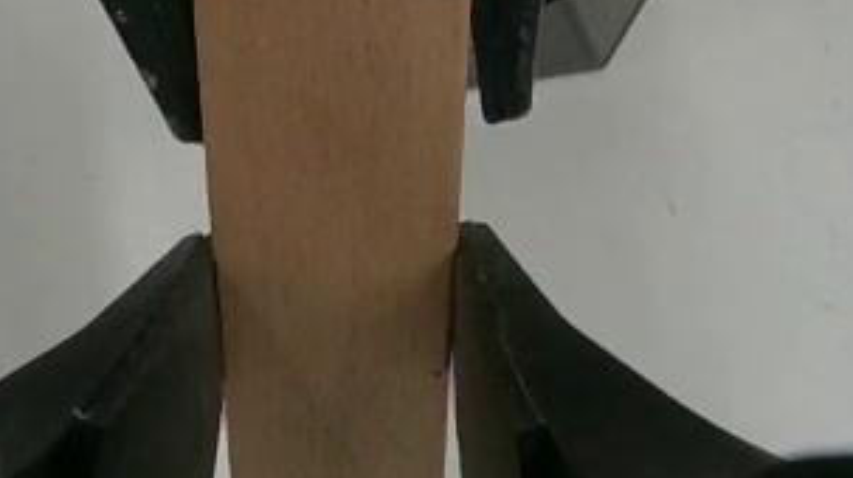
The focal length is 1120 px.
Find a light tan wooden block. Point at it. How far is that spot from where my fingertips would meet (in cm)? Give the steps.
Where the fingertips would meet: pixel (340, 256), depth ≈ 14.9 cm
Light tan wooden block: pixel (333, 40), depth ≈ 12.7 cm
Forward = object depth - fingertip depth = 12.7 - 14.9 = -2.2 cm
Right of the fingertips ≈ 0.0 cm
Down from the fingertips ≈ -2.7 cm
Distance = √(forward² + right² + down²) = √((-2.2)² + 0.0² + (-2.7)²) = 3.5 cm
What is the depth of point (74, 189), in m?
0.385
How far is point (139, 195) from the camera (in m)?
0.388
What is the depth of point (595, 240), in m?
0.405
